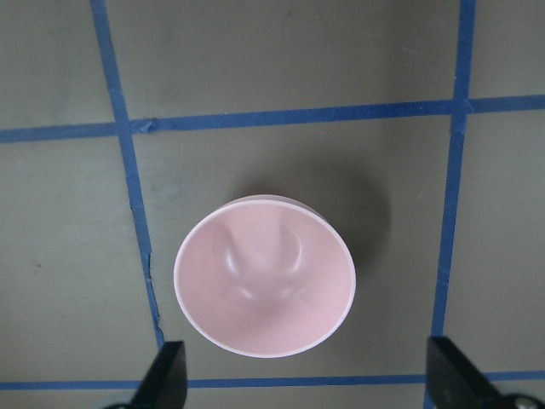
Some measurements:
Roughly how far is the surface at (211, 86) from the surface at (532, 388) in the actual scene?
37.6 cm

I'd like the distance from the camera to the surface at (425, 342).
33.7 cm

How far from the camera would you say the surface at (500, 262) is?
30.8 cm

